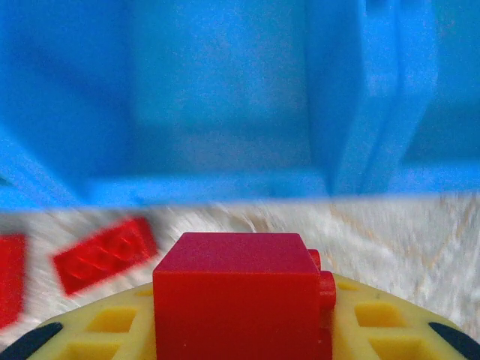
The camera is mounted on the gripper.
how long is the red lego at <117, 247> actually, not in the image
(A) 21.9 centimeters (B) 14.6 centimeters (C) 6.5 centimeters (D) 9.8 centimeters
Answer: C
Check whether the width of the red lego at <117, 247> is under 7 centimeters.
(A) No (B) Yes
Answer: B
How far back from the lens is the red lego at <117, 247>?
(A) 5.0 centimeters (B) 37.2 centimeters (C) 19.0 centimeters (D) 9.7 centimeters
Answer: C
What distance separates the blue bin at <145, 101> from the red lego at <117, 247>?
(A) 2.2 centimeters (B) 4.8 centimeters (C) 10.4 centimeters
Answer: C
